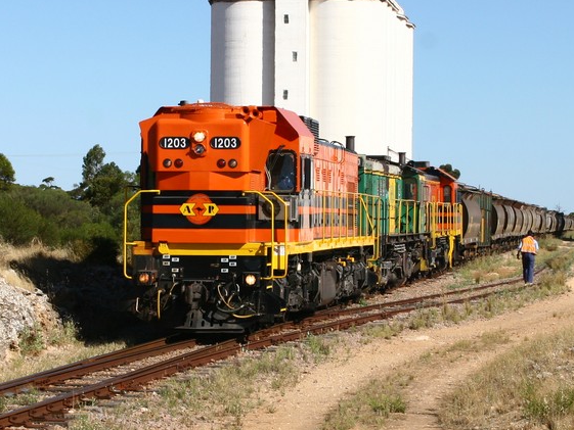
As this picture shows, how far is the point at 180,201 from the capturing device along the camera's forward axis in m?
20.4

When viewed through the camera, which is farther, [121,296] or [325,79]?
[325,79]

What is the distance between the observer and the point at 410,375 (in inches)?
688

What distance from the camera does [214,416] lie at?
14.3 m

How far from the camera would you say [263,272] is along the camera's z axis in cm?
2010

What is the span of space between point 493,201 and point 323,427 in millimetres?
42370

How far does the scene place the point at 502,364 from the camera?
17.5 m

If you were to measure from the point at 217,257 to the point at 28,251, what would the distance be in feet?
38.1

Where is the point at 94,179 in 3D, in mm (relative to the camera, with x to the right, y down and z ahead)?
(-12743, -2373, 75362)

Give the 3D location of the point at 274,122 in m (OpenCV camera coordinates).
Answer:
(-0.22, -1.68, 20.61)

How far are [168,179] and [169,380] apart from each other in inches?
202

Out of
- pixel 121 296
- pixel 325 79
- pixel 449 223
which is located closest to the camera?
pixel 121 296

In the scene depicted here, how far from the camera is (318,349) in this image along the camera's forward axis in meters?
19.9

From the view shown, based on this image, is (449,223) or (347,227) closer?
(347,227)

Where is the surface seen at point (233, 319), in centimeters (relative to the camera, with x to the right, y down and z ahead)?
(-100, 195, 2141)

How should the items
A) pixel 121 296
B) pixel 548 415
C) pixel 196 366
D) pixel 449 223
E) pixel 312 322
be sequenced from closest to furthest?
pixel 548 415 < pixel 196 366 < pixel 312 322 < pixel 121 296 < pixel 449 223

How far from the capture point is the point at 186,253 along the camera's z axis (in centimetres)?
2024

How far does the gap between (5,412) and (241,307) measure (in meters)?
7.57

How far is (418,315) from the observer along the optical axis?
24.4 metres

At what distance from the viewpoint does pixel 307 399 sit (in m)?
15.7

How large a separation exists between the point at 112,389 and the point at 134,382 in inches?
24.9

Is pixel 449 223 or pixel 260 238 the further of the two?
pixel 449 223

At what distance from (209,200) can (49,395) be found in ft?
20.1
